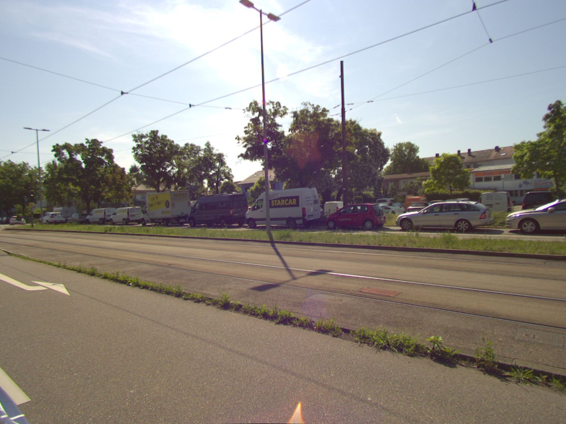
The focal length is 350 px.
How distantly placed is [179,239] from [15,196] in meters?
68.0

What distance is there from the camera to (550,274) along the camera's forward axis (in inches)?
274

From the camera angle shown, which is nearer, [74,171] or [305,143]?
[305,143]

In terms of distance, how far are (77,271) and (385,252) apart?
8.67 m

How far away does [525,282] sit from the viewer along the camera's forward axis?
636 cm

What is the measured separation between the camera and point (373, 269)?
7.97 meters

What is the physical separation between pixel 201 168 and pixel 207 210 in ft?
13.0

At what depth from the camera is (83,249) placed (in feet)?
49.4

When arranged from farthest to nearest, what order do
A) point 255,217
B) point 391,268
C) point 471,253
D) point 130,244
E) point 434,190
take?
point 434,190 → point 255,217 → point 130,244 → point 471,253 → point 391,268

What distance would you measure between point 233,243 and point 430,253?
25.8 ft

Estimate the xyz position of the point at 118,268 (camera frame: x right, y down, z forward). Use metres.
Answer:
(-4.53, 1.51, 9.57)

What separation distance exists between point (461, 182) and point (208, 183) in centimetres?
2872

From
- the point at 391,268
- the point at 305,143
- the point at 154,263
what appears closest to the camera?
the point at 391,268

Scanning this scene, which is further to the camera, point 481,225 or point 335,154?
point 335,154

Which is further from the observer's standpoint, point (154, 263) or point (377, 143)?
point (377, 143)

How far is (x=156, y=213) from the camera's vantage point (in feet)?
110

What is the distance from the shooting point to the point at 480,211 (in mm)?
16882

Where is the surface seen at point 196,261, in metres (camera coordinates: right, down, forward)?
(-2.57, 1.43, 10.41)

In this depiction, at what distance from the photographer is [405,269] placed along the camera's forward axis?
7.95m

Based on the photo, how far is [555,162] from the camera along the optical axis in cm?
3536

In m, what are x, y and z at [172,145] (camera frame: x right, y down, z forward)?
(-11.56, -6.76, 36.56)

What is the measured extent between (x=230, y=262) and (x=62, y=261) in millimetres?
5844

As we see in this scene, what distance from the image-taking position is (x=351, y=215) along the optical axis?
20.8m
